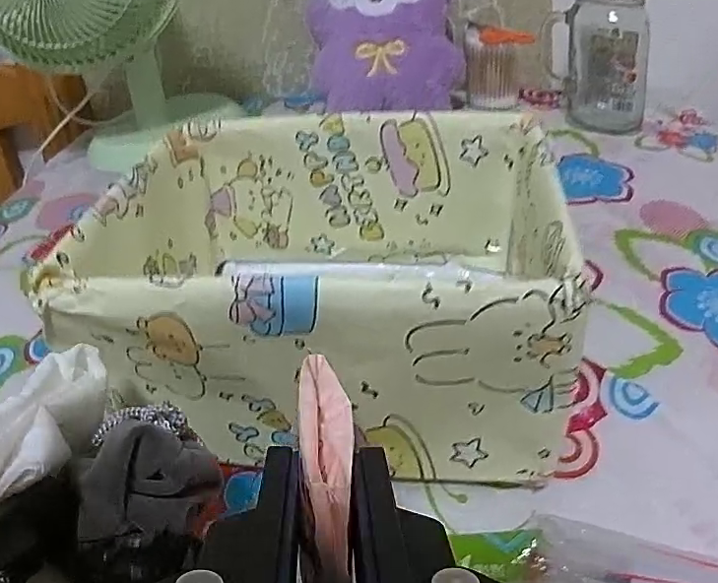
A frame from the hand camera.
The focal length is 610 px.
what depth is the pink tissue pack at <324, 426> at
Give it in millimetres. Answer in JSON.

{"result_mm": 123}

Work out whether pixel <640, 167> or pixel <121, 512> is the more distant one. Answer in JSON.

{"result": "pixel <640, 167>"}

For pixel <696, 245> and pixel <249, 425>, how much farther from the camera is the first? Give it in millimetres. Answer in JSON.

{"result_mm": 133}

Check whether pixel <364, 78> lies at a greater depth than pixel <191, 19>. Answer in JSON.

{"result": false}

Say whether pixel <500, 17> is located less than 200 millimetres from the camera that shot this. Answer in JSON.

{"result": false}

